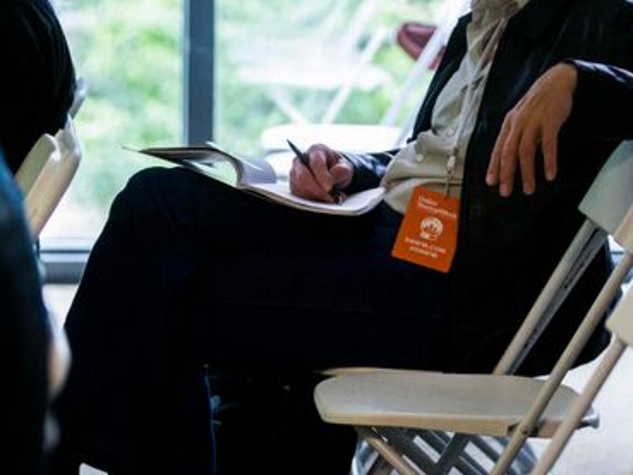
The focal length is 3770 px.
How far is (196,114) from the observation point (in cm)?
1212

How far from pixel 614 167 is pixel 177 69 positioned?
6.30m

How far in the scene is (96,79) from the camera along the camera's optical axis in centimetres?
1225

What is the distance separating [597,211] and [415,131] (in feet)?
3.62

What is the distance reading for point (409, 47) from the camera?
35.6ft

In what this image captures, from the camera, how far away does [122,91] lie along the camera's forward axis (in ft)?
40.3

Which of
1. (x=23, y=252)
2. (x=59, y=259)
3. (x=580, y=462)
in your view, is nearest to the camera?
(x=23, y=252)

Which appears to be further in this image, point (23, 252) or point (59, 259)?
point (59, 259)

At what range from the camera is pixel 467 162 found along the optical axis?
257 inches

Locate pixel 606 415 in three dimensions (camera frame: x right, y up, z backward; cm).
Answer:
(74, -45, -964)

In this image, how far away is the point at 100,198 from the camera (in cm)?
1261

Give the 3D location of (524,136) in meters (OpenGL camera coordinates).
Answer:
(0.34, 0.16, -6.11)

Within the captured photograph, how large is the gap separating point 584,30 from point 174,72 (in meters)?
5.76

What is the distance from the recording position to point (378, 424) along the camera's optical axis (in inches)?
221

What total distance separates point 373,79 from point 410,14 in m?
0.25

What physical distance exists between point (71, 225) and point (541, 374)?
19.7 ft

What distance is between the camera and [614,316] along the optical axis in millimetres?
4902

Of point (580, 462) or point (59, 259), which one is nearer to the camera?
point (580, 462)

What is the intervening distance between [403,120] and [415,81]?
1.35m

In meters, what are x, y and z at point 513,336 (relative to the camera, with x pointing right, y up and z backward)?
(0.33, -0.17, -6.40)

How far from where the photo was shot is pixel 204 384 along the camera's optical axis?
20.9 feet

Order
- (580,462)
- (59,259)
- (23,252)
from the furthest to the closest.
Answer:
1. (59,259)
2. (580,462)
3. (23,252)

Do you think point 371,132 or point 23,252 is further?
point 371,132
